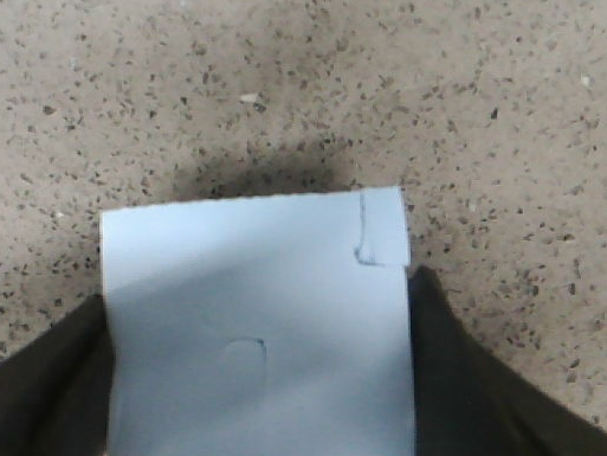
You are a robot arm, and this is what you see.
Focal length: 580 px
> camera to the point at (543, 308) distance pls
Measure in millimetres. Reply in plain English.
About 173mm.
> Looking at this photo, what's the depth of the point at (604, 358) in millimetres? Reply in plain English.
Approximately 173mm.
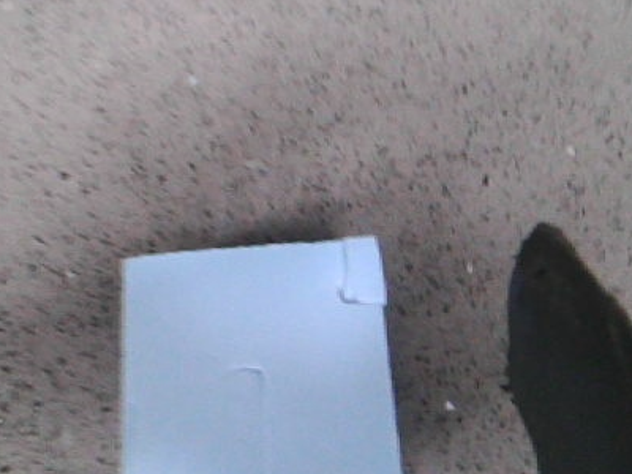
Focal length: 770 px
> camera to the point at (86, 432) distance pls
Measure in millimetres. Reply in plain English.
About 229mm.
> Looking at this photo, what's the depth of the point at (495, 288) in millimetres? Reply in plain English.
Approximately 245mm.
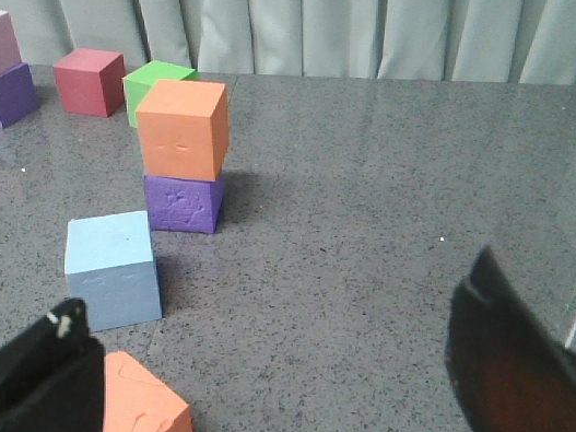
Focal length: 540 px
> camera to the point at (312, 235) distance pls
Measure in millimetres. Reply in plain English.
About 489mm.
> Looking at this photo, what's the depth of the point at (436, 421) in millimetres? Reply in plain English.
Approximately 356mm.
